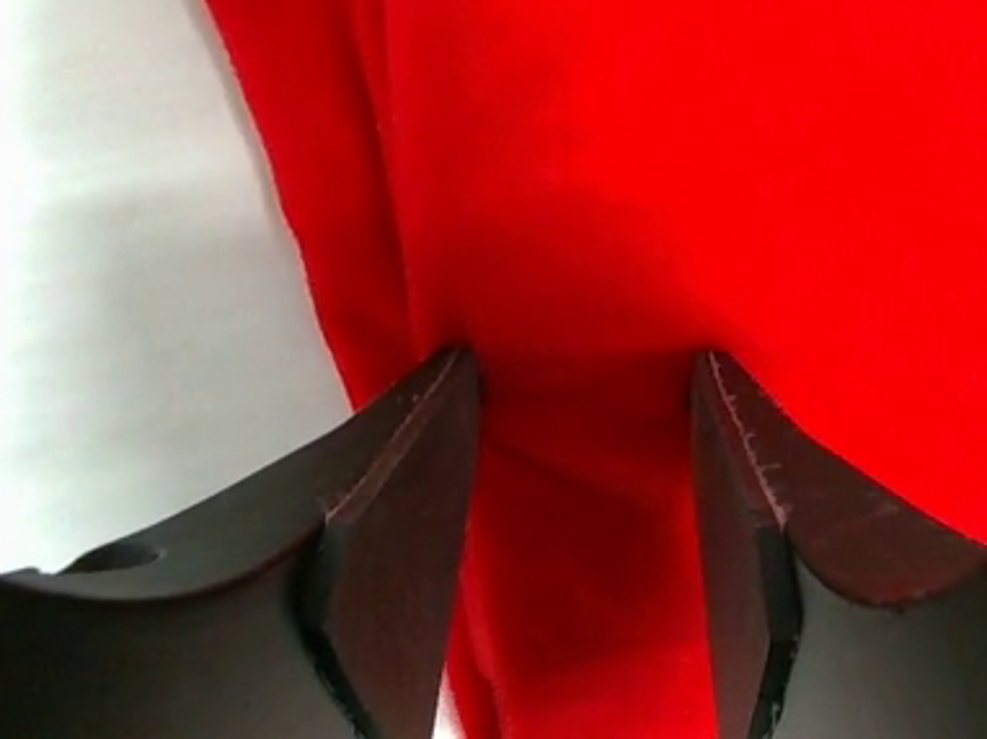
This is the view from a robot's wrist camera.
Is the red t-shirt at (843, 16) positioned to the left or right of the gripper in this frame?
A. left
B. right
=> B. right
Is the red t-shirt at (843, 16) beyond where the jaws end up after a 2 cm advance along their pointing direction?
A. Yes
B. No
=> A. Yes
